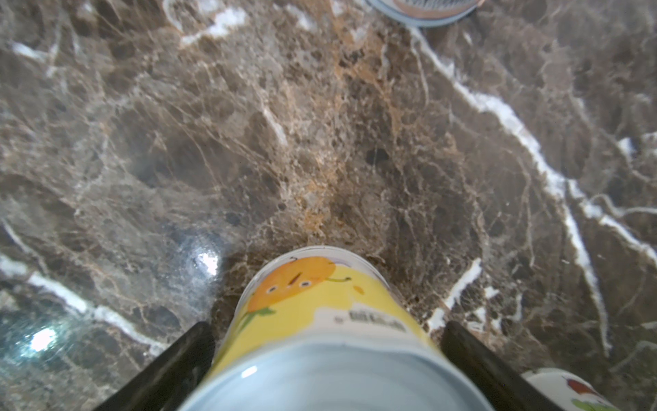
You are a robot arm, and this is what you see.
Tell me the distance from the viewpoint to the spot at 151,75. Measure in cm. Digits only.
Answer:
9.1
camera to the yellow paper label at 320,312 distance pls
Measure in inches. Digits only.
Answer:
2.0
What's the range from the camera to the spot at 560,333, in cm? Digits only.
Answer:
11.7
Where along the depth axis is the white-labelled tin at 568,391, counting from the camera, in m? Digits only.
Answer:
0.105
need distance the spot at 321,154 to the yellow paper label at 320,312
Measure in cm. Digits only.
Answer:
6.5
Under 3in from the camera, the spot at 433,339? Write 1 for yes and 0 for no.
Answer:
0
